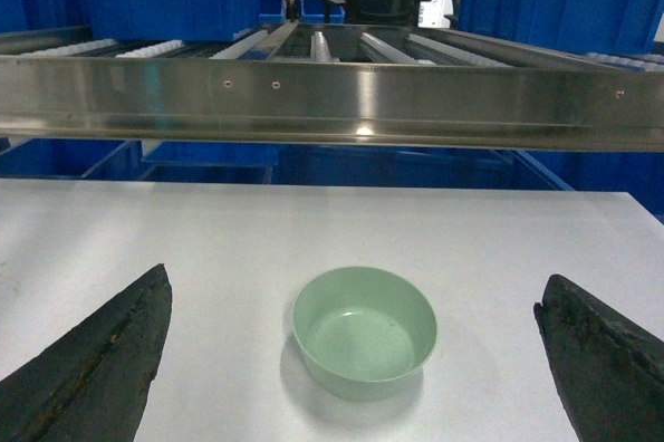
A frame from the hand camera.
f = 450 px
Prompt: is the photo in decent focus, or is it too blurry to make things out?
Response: it's in decent focus, and things are easy to make out.

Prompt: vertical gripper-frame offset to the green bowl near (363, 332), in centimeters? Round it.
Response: 25 down

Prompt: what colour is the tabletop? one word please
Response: white

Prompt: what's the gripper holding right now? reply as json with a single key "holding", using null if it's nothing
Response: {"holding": null}

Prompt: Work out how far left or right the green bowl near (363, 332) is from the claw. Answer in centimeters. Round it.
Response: 3 to the right

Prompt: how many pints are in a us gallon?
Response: there are 8 pints in a us gallon.

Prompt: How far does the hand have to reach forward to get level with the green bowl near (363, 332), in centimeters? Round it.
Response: 21

